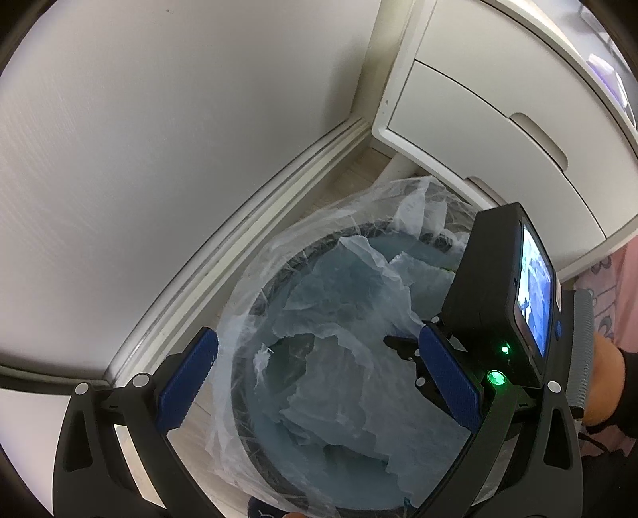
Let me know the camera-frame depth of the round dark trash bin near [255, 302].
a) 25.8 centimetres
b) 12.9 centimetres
b)
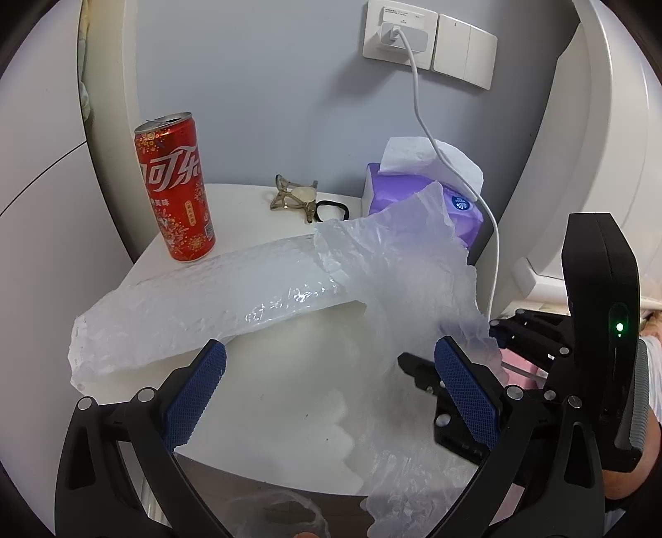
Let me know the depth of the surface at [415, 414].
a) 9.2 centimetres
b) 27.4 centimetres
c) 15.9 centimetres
c)
